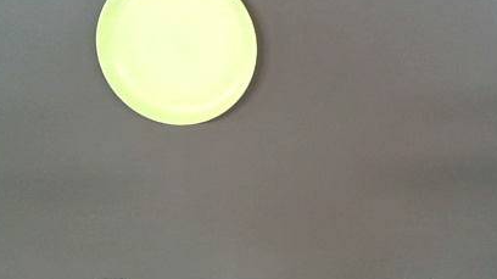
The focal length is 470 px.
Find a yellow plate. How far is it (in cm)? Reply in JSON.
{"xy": [177, 45], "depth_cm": 55.9}
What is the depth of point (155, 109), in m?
0.57
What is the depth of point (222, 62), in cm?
56.4
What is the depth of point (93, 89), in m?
0.57
